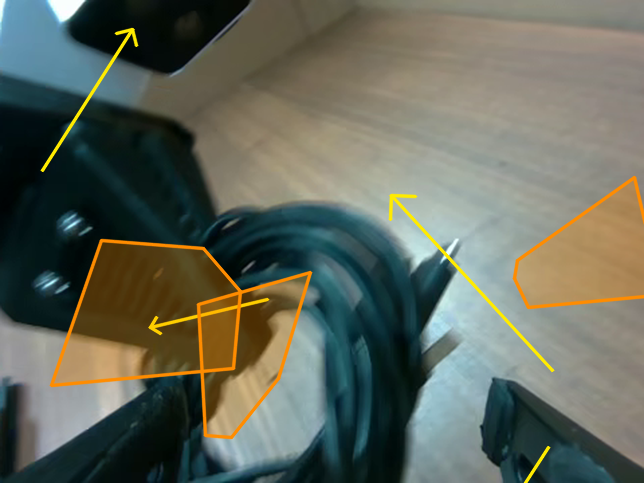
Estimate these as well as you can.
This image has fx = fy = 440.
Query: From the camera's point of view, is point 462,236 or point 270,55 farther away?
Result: point 270,55
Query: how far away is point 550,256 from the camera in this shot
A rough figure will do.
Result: around 12 in
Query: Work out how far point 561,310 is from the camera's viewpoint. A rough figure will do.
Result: around 11 in
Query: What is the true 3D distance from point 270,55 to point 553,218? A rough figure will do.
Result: around 26 in
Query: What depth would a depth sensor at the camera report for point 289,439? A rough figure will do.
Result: around 12 in
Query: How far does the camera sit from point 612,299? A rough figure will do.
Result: around 11 in
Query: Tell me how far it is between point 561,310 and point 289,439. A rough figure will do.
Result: around 8 in
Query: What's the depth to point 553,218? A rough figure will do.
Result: around 13 in
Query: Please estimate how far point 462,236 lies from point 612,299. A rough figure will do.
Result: around 5 in
